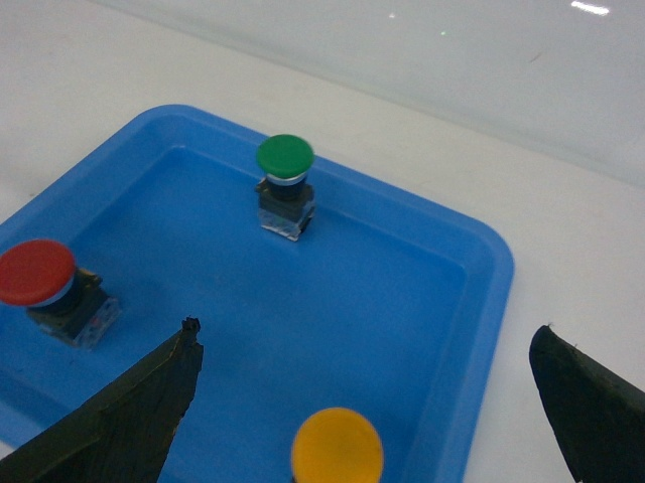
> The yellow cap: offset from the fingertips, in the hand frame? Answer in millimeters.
left by 6 mm, down by 82 mm, forward by 27 mm
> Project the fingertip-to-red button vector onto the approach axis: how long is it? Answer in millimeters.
92 mm
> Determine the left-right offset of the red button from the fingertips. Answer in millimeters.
left by 161 mm
